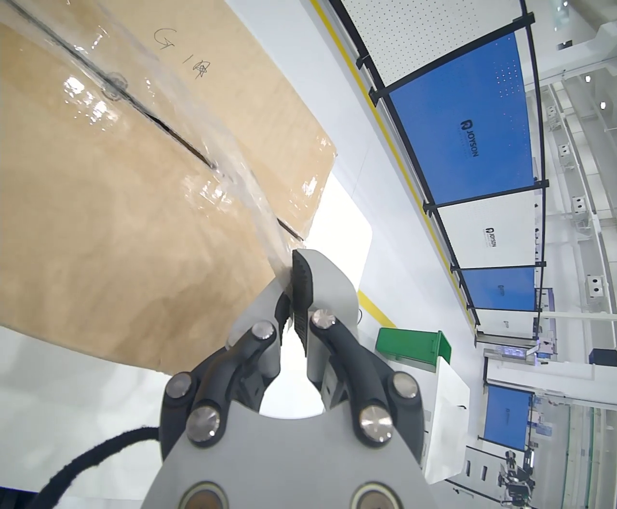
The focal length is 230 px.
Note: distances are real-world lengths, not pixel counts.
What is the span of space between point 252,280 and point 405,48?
233.1 cm

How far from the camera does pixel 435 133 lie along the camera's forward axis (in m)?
2.12

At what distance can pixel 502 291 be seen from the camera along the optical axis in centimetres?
349.3

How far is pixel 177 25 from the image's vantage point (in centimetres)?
13.7

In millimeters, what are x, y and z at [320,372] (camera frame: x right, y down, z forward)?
(6, 44, 85)

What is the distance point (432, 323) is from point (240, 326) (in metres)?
3.11

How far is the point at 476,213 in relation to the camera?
102.43 inches

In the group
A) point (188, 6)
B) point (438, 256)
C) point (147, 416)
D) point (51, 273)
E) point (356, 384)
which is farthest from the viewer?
point (438, 256)

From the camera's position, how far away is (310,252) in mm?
115

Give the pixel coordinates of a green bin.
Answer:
[409,346]

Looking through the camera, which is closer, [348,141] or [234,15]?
[234,15]

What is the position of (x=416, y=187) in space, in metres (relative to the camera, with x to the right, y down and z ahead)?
(1.288, -0.731, 2.635)

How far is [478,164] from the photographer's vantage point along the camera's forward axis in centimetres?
217.6

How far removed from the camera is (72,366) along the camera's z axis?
0.671ft

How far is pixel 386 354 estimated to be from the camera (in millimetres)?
1606

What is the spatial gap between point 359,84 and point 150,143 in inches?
92.30

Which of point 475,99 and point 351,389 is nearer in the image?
point 351,389

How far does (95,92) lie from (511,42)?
241.2 centimetres
